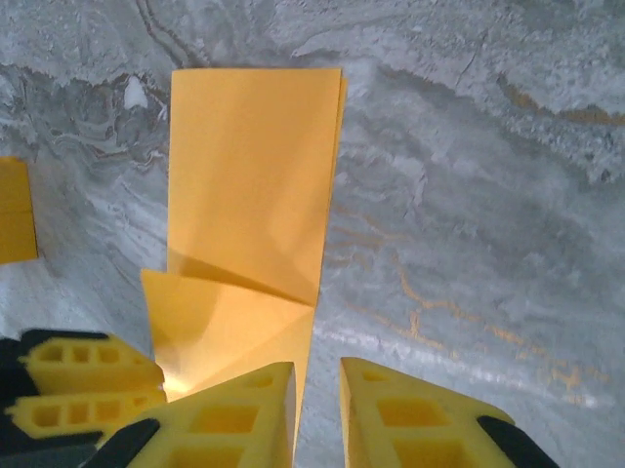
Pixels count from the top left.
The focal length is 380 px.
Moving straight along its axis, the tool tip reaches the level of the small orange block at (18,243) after 19.4 centimeters.
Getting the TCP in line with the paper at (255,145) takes 2.7 centimeters left and 3.4 centimeters up.
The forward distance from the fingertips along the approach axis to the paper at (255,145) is 10.5 centimeters.
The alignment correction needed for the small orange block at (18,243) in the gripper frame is 23.0 centimeters left and 5.9 centimeters down.
